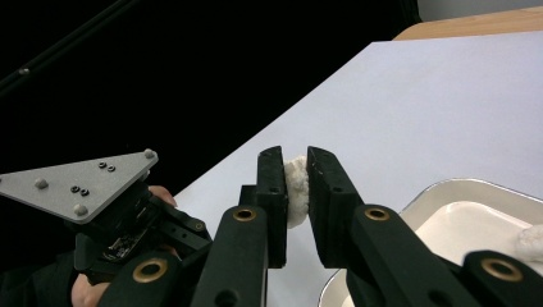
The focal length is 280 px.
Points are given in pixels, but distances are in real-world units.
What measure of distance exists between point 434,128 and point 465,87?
0.068 metres

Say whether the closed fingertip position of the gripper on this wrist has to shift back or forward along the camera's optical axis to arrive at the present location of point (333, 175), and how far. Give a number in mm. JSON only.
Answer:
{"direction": "back", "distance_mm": 26}

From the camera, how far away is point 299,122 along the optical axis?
0.458 m

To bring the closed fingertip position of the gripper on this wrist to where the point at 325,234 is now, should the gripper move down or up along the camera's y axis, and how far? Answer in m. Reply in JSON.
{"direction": "down", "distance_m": 0.018}

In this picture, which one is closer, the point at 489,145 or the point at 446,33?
the point at 489,145

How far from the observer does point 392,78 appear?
39.9 centimetres

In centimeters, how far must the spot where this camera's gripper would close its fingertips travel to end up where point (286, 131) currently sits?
34.9

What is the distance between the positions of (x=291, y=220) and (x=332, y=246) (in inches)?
0.78

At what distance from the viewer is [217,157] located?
1.109 m

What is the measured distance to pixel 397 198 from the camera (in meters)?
0.242

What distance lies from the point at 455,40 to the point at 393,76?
91 millimetres

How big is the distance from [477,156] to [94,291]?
31.6 centimetres

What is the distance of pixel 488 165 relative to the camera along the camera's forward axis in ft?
0.714

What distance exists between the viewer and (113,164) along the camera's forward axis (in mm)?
177

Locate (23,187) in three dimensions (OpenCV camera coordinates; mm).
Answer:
(-145, 20, 162)

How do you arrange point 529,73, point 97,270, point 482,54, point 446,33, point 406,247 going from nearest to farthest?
point 406,247 → point 97,270 → point 529,73 → point 482,54 → point 446,33

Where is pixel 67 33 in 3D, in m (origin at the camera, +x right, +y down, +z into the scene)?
(-0.628, -0.368, 0.852)

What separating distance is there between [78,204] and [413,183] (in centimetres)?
25.1

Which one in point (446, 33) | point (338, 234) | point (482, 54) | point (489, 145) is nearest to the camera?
point (338, 234)

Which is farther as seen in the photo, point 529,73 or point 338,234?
point 529,73

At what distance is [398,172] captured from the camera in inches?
10.39

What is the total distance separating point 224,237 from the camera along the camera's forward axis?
0.063 metres

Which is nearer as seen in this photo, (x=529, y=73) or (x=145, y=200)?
(x=145, y=200)

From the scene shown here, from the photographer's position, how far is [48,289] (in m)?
0.242

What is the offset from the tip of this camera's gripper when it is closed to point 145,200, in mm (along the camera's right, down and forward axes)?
(-99, 27, 88)

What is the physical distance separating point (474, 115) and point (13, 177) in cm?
36.6

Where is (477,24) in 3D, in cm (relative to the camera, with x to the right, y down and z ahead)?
(31.0, -19.3, 41.6)
